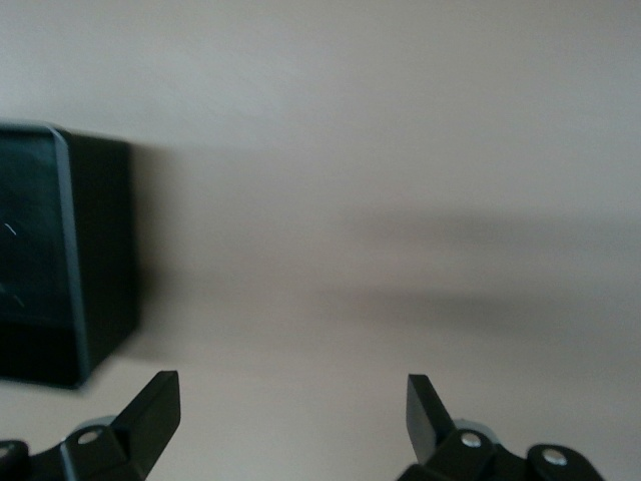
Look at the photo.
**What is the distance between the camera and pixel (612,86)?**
Looks like 32.9 cm.

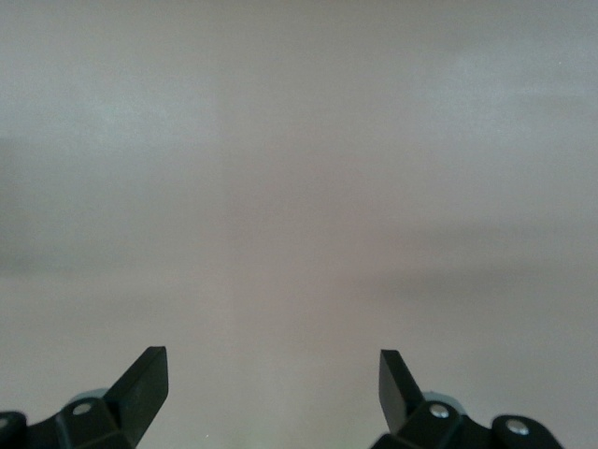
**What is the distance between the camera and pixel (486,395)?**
Looks like 62.4 cm.

